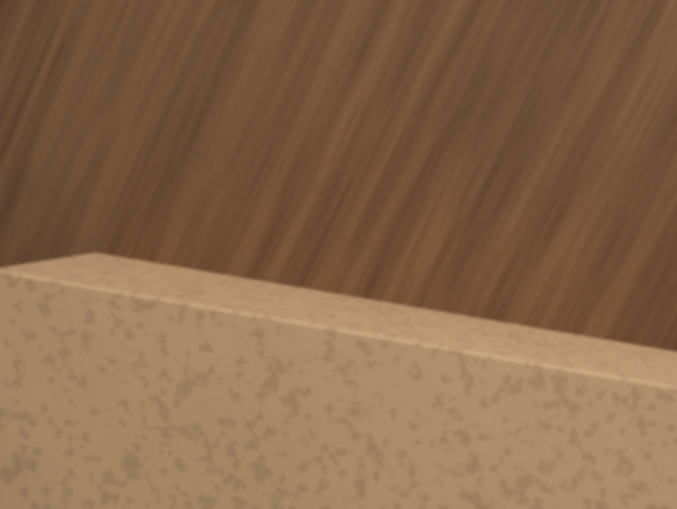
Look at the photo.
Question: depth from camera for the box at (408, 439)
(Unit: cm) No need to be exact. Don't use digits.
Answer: Twenty-two centimetres

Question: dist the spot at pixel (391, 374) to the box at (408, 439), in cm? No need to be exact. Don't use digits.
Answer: Two centimetres

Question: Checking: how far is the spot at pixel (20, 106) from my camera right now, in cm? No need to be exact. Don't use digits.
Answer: Twenty-nine centimetres

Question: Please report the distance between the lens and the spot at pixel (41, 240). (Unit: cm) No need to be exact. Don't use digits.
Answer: Twenty-nine centimetres

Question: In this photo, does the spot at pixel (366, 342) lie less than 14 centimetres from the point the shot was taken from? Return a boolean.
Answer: False

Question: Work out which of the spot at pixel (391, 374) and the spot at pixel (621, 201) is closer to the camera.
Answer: The spot at pixel (391, 374)

